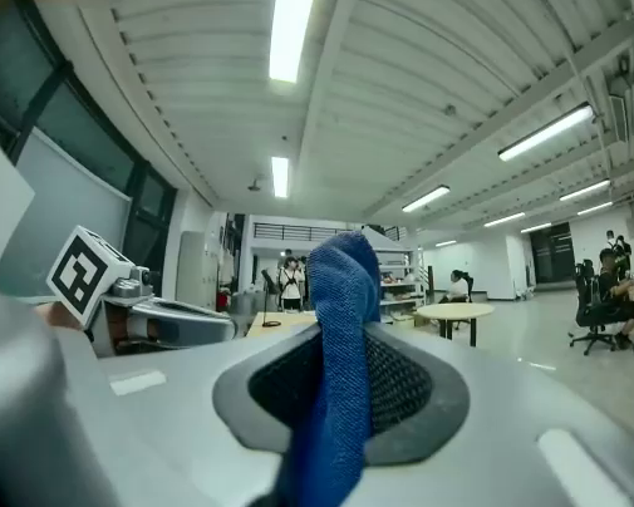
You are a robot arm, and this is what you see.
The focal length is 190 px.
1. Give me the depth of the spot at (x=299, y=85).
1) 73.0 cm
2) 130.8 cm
2)
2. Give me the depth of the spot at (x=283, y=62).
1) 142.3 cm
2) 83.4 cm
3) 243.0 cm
2)
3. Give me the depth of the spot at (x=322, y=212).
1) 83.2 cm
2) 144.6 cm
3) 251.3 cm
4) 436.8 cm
4)
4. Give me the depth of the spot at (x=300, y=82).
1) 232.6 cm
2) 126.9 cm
2)
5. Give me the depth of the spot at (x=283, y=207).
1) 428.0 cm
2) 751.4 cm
1)
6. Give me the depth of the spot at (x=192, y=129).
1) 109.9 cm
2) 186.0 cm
2)
